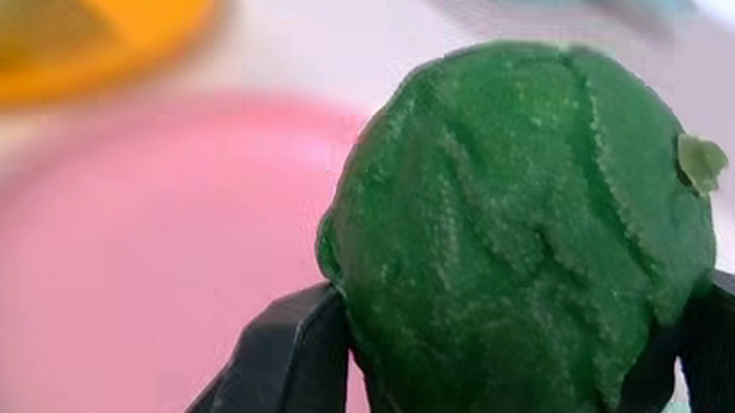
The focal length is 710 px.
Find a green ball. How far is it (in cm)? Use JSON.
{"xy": [516, 261], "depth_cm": 7.7}
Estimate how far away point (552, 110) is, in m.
0.08
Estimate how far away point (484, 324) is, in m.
0.08
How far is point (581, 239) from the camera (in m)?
0.08
